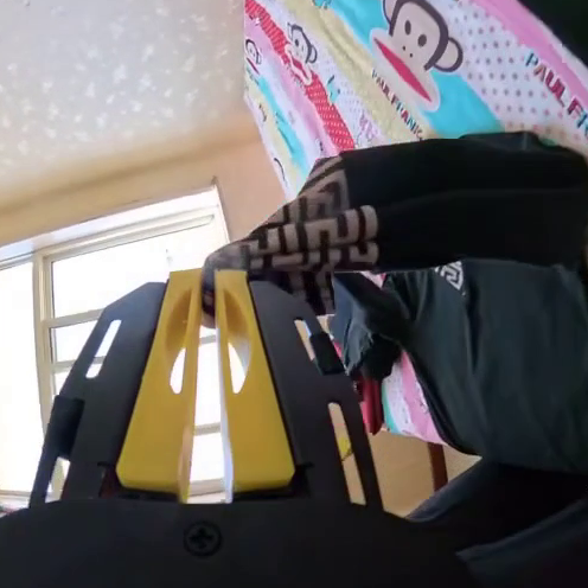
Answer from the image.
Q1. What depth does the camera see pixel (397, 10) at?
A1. Its depth is about 19.9 in.

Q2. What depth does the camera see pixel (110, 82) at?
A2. Its depth is about 55.6 in.

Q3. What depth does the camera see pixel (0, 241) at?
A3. Its depth is about 77.4 in.

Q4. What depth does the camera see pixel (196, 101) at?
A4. Its depth is about 70.4 in.

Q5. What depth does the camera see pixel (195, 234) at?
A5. Its depth is about 95.3 in.

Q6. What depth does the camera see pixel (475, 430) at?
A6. Its depth is about 24.9 in.

